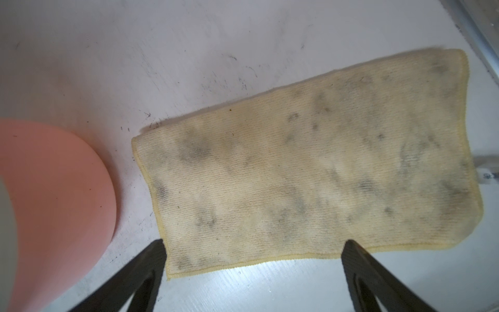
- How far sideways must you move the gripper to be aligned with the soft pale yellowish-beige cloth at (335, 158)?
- right by 78 millimetres
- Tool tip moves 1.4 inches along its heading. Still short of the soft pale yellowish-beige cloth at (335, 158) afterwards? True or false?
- true
